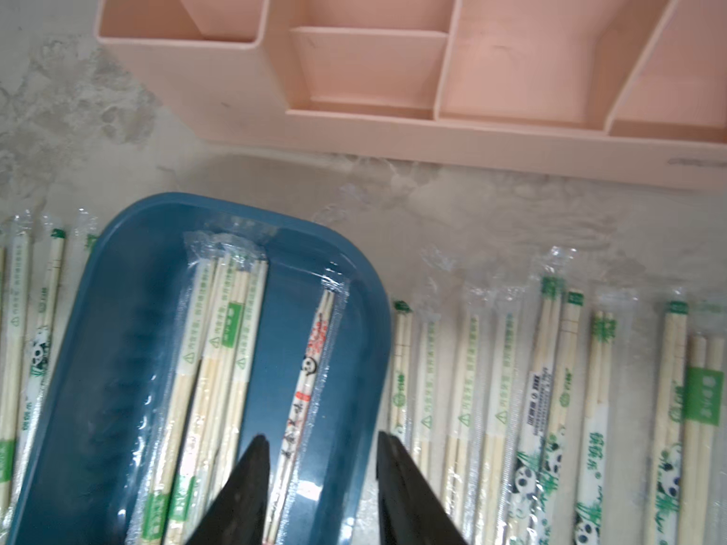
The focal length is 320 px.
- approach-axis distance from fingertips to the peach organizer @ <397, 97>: 152 millimetres
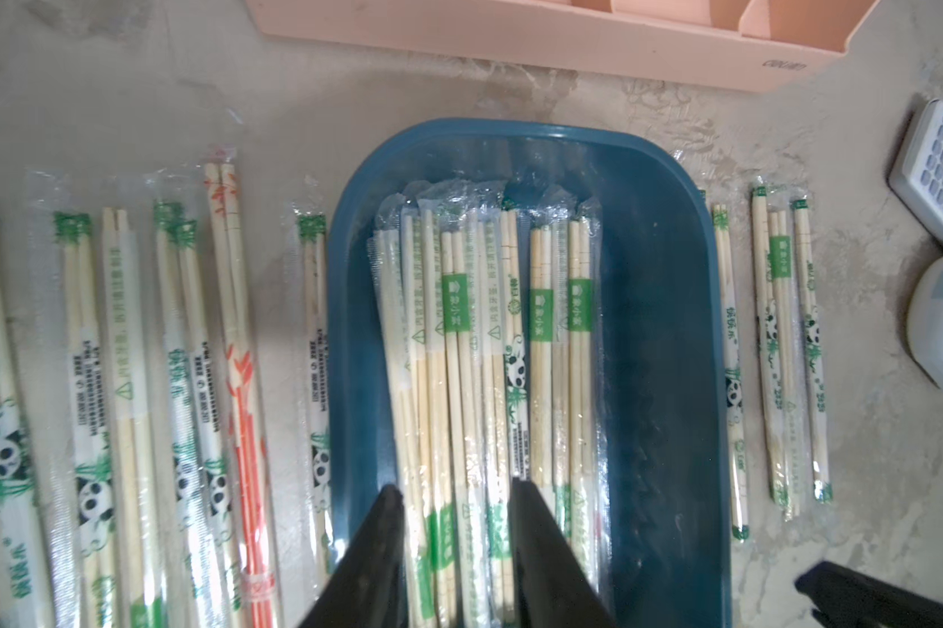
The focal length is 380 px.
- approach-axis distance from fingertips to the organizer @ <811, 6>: 218 millimetres
